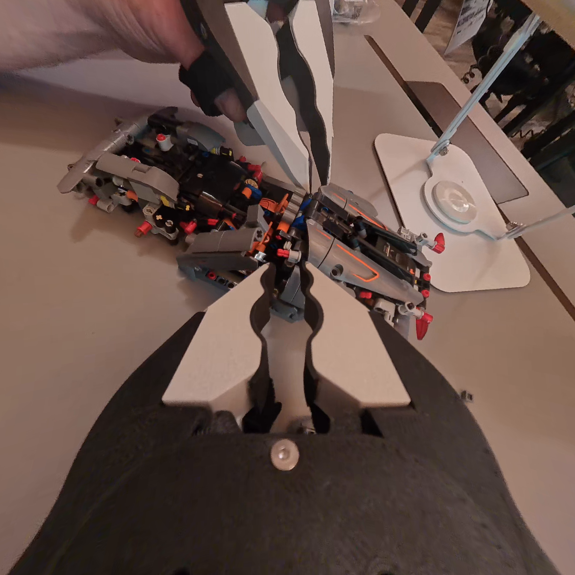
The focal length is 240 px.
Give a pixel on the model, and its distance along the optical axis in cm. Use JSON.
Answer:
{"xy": [342, 255], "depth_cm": 16.0}

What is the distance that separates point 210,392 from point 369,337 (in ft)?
0.175

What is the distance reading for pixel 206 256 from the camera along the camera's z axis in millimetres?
153

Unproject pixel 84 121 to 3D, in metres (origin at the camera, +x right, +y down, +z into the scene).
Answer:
(-0.178, -0.146, 0.212)

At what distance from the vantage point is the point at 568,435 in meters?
0.227

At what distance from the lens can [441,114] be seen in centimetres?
39.3

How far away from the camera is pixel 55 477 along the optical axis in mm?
129

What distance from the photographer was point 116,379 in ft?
0.498

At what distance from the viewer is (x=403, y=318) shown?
189 millimetres

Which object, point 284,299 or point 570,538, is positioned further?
point 570,538

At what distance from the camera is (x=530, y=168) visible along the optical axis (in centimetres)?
40.8

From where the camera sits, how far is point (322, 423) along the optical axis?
0.174 metres

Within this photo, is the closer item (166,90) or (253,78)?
(253,78)

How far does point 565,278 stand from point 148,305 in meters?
0.489

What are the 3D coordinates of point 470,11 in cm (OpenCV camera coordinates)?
(132.3, -199.3, 174.0)

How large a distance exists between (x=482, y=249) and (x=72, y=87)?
1.500ft

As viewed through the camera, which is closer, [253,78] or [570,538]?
[253,78]

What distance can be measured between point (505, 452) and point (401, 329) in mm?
141
